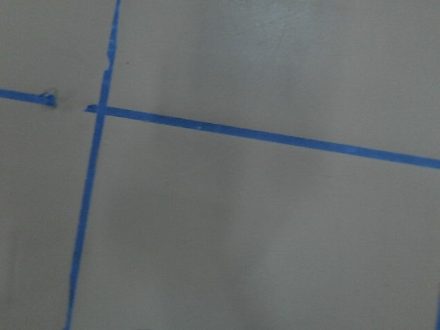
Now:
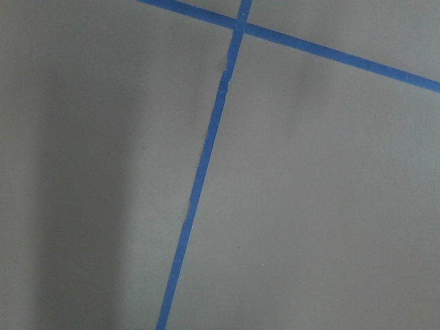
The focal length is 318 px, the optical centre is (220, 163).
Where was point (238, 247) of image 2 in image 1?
out of view
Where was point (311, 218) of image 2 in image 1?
out of view
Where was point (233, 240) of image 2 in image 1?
out of view
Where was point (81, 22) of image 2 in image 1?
[322, 180]
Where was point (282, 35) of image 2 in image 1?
out of view
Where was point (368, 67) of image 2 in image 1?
out of view
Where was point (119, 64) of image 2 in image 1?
[356, 212]
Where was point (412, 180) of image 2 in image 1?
out of view
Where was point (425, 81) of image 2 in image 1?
out of view
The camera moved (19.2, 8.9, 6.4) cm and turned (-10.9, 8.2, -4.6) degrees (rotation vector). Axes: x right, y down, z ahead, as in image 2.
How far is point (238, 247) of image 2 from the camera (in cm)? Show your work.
Same point in image 1: out of view, so can't triangulate
Depth ≈ 35.1 cm
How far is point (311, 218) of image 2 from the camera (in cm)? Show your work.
Same point in image 1: out of view, so can't triangulate
Depth ≈ 35.2 cm
